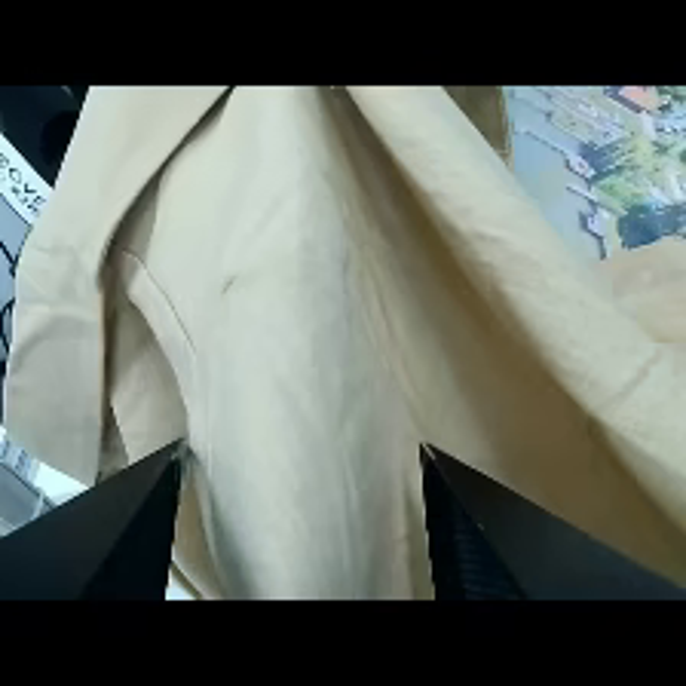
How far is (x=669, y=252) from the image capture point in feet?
1.490

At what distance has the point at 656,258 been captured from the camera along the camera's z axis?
455mm

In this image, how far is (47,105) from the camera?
592 millimetres

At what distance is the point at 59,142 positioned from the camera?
0.611 m

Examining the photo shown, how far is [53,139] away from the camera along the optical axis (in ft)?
1.993

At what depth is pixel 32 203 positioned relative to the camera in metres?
0.599
